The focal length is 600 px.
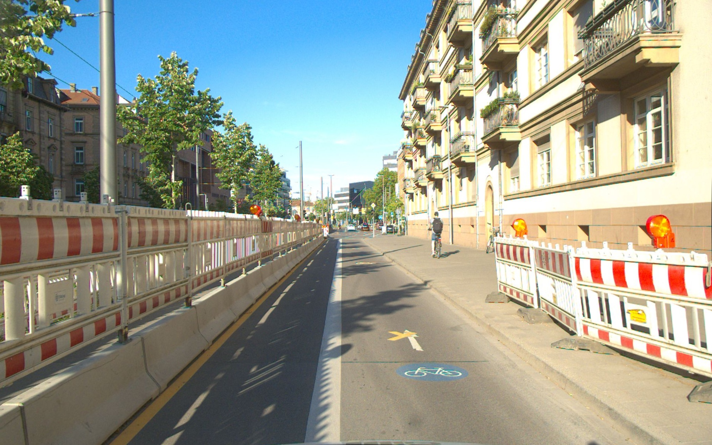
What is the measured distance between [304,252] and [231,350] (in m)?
19.7

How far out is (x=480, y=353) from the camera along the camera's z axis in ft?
22.7

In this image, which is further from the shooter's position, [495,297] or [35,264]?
[495,297]

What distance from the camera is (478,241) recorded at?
30.0 m

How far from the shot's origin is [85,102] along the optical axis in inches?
2959

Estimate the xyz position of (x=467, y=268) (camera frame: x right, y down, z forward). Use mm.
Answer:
(3085, 1387, 17537)

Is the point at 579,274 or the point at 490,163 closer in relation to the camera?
the point at 579,274

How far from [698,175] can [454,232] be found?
1028 inches

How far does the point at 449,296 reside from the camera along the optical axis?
12032 mm

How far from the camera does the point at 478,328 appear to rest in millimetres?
8494

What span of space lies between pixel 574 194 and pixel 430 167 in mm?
24932

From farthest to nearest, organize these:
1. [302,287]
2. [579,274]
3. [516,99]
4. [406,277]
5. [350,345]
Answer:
[516,99]
[406,277]
[302,287]
[350,345]
[579,274]

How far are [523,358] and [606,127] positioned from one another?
1029cm

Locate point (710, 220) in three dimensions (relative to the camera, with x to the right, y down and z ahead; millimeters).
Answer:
(6330, 18, 10879)

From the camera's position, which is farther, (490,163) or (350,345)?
(490,163)

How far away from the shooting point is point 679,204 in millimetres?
11846

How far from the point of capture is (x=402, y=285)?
14.1m

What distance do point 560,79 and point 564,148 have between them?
2.02 meters

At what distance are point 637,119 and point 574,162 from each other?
3.67m

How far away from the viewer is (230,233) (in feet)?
31.8

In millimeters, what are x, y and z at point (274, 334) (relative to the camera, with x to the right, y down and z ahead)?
(-1161, 1474, 7988)

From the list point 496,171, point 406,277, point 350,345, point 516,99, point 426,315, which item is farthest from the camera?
point 496,171

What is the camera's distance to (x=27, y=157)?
26.6m
